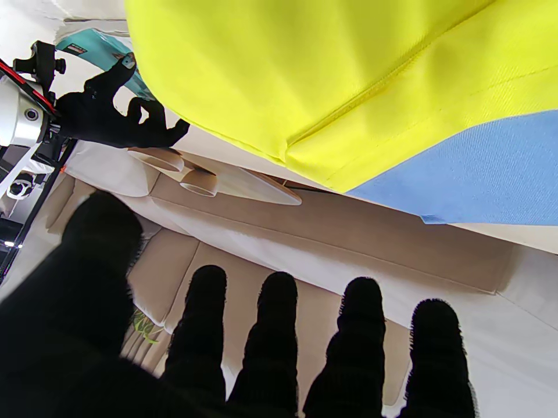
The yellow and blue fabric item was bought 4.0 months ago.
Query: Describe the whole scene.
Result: A large black hand reaches in from the bottom, in front of a beige and white sofa that appears tilted. Bright yellow and light blue fabric fills the upper right. Another black hand, a teal object and some brown tube-like items are in the upper left.
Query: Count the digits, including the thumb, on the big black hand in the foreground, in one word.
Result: Five
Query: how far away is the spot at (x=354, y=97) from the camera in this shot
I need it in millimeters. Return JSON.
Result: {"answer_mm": 196}
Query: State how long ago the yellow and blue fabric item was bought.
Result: 4.0 months ago
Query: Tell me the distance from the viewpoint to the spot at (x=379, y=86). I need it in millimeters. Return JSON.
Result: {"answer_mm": 182}
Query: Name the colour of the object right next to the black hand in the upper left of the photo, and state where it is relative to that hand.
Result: A teal object is right next to the black hand in the upper left.
